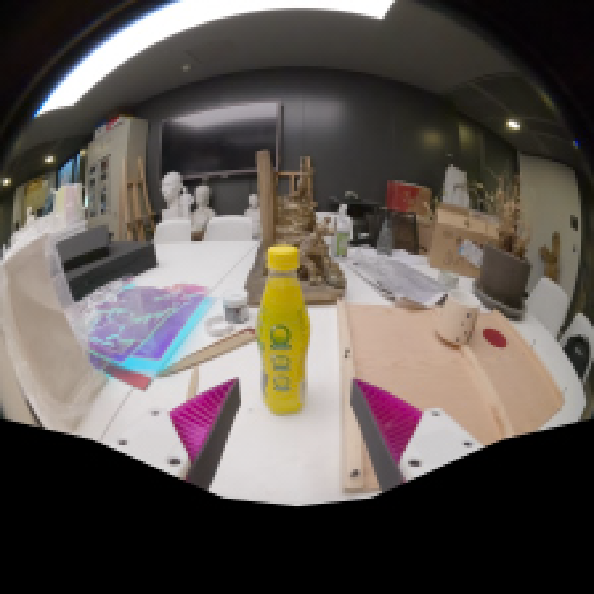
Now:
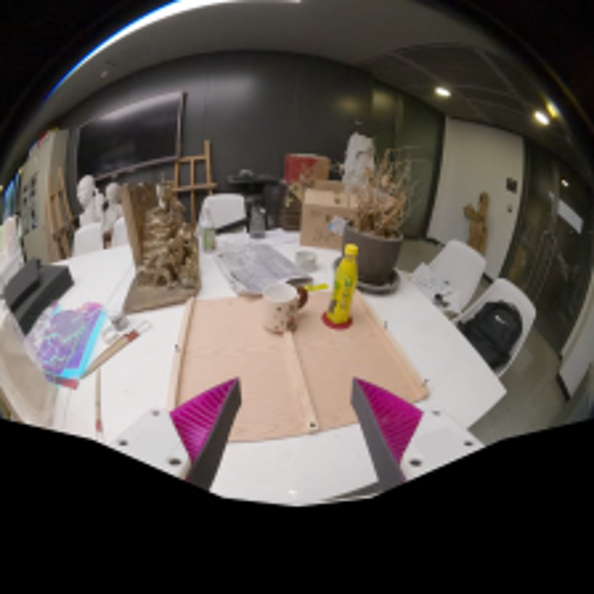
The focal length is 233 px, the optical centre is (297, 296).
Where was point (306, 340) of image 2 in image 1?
[480, 356]
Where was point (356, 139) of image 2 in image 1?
[452, 171]
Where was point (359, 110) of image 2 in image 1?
[446, 142]
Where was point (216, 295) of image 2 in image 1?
[367, 301]
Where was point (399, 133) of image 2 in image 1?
[483, 169]
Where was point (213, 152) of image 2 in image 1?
[314, 171]
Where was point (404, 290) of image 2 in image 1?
[528, 317]
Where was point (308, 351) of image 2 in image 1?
[486, 367]
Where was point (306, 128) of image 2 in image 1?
[404, 157]
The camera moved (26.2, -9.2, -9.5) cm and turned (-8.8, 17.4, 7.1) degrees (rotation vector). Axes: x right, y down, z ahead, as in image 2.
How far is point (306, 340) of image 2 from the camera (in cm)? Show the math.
Match in image 1: (480, 356)
Lens distortion: too large to triangulate
Estimated depth ≈ 59.5 cm
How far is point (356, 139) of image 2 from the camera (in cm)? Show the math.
Match in image 1: (452, 171)
Lens distortion: too large to triangulate
Estimated depth ≈ 200.3 cm
